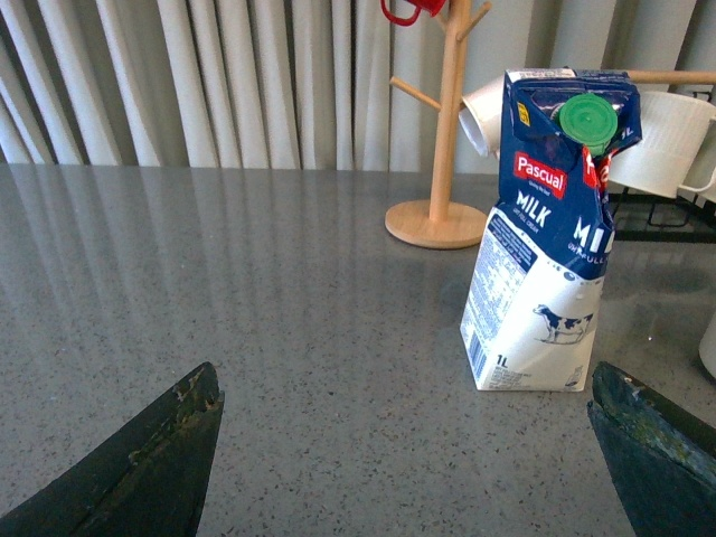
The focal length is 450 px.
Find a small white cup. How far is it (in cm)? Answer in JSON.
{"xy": [655, 167], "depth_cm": 46.8}
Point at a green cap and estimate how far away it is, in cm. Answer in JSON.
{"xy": [587, 116], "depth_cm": 22.9}
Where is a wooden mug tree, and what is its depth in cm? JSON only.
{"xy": [436, 223], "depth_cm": 53.8}
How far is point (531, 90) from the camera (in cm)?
24.2
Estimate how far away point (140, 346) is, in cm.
34.2
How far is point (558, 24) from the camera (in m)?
0.650
